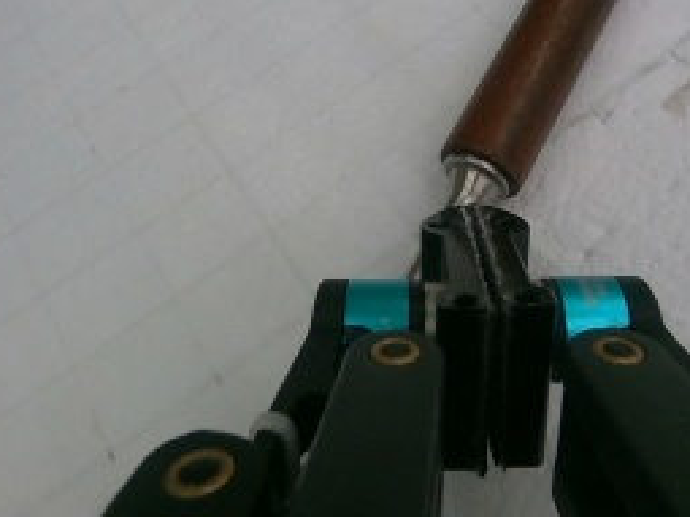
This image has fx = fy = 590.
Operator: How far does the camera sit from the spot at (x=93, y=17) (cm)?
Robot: 16.4 cm or so.
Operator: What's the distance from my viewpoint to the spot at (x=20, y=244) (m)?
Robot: About 0.139 m from the camera.
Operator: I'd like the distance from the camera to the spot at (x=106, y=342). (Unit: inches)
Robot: Somewhere near 4.9 in.
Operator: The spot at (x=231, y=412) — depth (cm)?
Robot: 11.3 cm or so.
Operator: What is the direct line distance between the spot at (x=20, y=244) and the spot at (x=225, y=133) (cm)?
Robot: Looks like 5.2 cm.
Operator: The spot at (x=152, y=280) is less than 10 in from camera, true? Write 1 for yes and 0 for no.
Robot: 1
